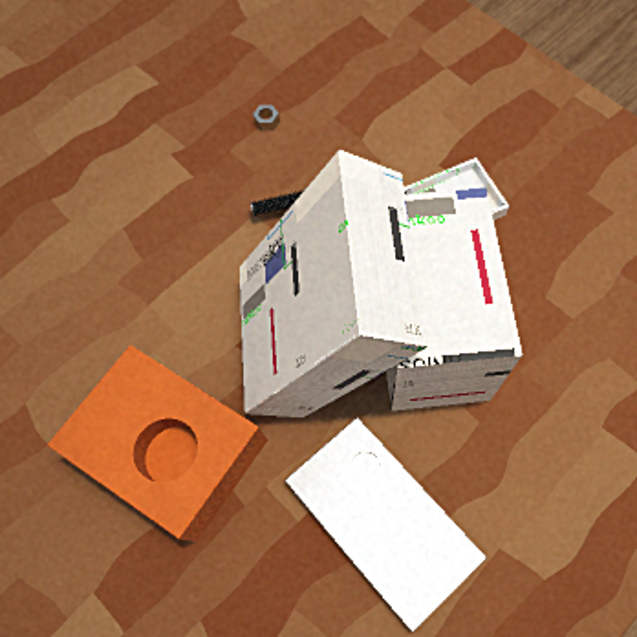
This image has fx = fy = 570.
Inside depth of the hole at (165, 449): 0.018 m
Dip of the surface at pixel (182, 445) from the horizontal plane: 0°
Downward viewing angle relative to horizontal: 65°
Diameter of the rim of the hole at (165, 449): 0.034 m
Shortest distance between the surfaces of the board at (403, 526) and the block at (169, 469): 0.023 m
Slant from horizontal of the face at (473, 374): 90°
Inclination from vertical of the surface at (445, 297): 90°
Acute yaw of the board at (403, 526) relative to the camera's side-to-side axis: 50°
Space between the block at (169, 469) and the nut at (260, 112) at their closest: 0.190 m
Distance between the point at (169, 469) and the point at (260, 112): 0.262 m
